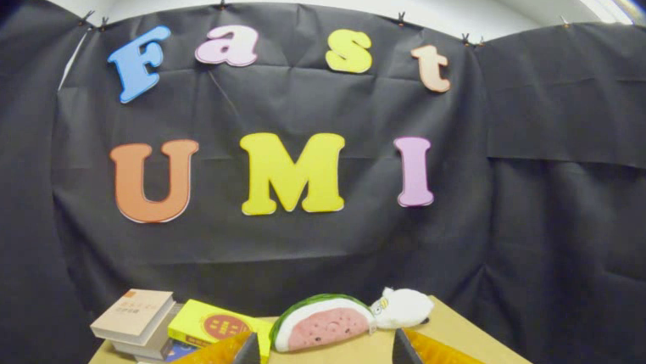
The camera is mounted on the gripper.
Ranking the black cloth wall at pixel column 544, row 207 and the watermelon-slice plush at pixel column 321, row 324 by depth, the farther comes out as the black cloth wall.
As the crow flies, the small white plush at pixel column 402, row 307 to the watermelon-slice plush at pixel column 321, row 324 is 249mm.
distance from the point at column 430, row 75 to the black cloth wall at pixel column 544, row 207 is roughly 834mm
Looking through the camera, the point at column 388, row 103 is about 1052mm away.
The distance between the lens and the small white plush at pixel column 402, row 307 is 682mm.
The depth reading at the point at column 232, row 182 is 898mm.
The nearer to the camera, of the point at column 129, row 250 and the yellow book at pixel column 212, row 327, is the yellow book at pixel column 212, row 327.
